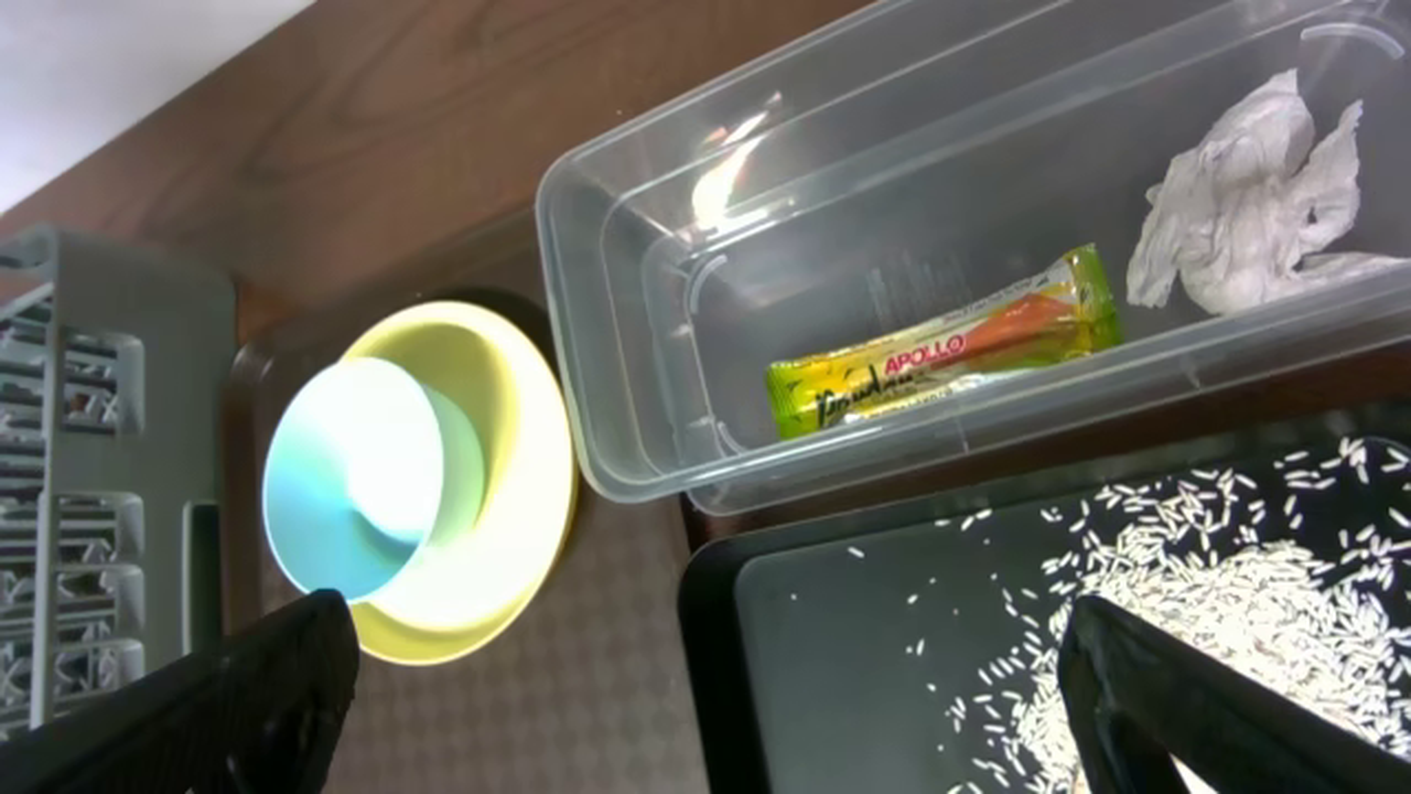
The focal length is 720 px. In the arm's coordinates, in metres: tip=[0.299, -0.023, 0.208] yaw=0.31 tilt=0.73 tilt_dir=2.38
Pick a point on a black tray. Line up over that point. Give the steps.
Black tray: pixel (885, 640)
Spot straight below the gripper: (908, 576)
Gap right in the image ≈ -0.010 m
Gap up in the image ≈ -0.026 m
Image right, in the arm's axes = (cos(yaw), sin(yaw)) = (cos(0.31), sin(0.31)) = (0.952, 0.305)
Image up, in the arm's axes = (-sin(yaw), cos(yaw)) = (-0.305, 0.952)
Move = gap right × image right + gap up × image up = -0.010 × (0.952, 0.305) + (-0.026) × (-0.305, 0.952) = (-0.002, -0.028) m
Target = tip + move = (0.299, -0.023) + (-0.002, -0.028) = (0.297, -0.051) m
Length of the move = √((-0.002)² + (-0.028)²) = 0.028 m
Lined up to begin with (within 0.02 m)? 0.028 ≥ 0.02, so no
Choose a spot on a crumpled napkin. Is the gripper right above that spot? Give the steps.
Crumpled napkin: pixel (1257, 188)
Spot straight below the gripper: (908, 576)
Gap right in the image ≈ 0.127 m
Gap up in the image ≈ 0.136 m
Image right, in the arm's axes = (cos(yaw), sin(yaw)) = (cos(0.31), sin(0.31)) = (0.952, 0.305)
Image up, in the arm's axes = (-sin(yaw), cos(yaw)) = (-0.305, 0.952)
Move = gap right × image right + gap up × image up = 0.127 × (0.952, 0.305) + 0.136 × (-0.305, 0.952) = (0.079, 0.168) m
Target = tip + move = (0.299, -0.023) + (0.079, 0.168) = (0.378, 0.145) m
Length of the move = √(0.079² + 0.168²) = 0.186 m
Lined up (within 0.02 m)? 0.186 ≥ 0.02, so no
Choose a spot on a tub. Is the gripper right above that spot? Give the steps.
Tub: pixel (640, 287)
Spot straight below the gripper: (908, 576)
Gap right in the image ≈ -0.104 m
Gap up in the image ≈ 0.121 m
Image right, in the arm's axes = (cos(yaw), sin(yaw)) = (cos(0.31), sin(0.31)) = (0.952, 0.305)
Image up, in the arm's axes = (-sin(yaw), cos(yaw)) = (-0.305, 0.952)
Move = gap right × image right + gap up × image up = -0.104 × (0.952, 0.305) + 0.121 × (-0.305, 0.952) = (-0.136, 0.083) m
Target = tip + move = (0.299, -0.023) + (-0.136, 0.083) = (0.163, 0.060) m
Length of the move = √((-0.136)² + 0.083²) = 0.159 m
Lined up (within 0.02 m)? 0.159 ≥ 0.02, so no
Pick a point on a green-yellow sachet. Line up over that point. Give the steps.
Green-yellow sachet: pixel (949, 362)
Spot straight below the gripper: (908, 576)
Gap right in the image ≈ 0.021 m
Gap up in the image ≈ 0.083 m
Image right, in the arm's axes = (cos(yaw), sin(yaw)) = (cos(0.31), sin(0.31)) = (0.952, 0.305)
Image up, in the arm's axes = (-sin(yaw), cos(yaw)) = (-0.305, 0.952)
Move = gap right × image right + gap up × image up = 0.021 × (0.952, 0.305) + 0.083 × (-0.305, 0.952) = (-0.005, 0.085) m
Target = tip + move = (0.299, -0.023) + (-0.005, 0.085) = (0.294, 0.062) m
Length of the move = √((-0.005)² + 0.085²) = 0.085 m
Lined up to begin with (within 0.02 m)? 0.085 ≥ 0.02, so no
